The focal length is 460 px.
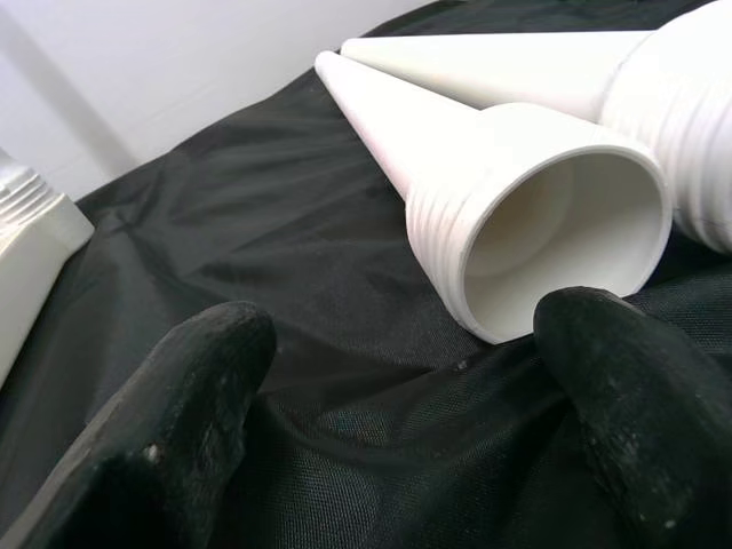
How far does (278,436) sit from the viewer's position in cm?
9.1

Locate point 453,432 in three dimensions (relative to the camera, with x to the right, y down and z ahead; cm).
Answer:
(1.6, 3.0, 8.6)

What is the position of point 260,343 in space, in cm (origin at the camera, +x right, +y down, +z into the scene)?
(-2.1, 1.4, 9.0)

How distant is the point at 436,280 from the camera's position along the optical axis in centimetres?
9.4

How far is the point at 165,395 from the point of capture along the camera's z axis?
0.062m

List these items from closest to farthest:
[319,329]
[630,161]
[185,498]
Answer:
[185,498] → [630,161] → [319,329]

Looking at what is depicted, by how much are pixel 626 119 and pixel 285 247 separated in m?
0.127

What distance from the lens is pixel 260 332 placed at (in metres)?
0.091

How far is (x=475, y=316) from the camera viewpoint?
0.102 metres

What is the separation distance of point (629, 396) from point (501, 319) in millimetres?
39

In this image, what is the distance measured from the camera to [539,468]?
8.5 centimetres

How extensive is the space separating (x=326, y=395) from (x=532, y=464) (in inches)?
1.76

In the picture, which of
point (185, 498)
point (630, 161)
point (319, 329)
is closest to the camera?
point (185, 498)

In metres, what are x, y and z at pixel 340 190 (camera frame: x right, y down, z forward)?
(-0.012, -0.037, 0.215)

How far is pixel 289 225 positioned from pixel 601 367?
15.3 cm

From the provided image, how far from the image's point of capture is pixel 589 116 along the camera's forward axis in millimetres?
116

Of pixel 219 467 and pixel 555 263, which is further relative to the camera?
pixel 555 263

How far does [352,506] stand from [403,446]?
14mm

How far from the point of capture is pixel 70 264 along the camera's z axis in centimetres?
31.0

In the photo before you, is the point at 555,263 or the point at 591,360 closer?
the point at 591,360

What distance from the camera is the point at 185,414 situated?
62 mm

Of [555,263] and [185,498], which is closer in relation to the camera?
[185,498]
